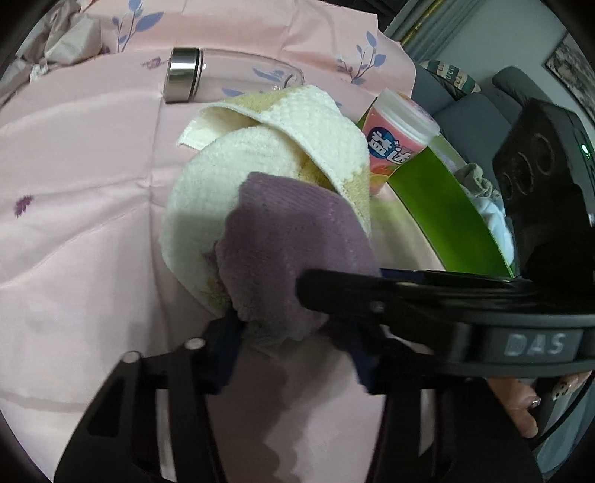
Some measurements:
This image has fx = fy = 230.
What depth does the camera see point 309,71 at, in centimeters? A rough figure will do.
40
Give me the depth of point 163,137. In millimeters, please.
160
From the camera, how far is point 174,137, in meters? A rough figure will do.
0.16
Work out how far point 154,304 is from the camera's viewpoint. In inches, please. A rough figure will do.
4
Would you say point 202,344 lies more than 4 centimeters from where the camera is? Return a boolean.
true
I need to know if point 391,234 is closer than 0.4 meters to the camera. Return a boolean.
true
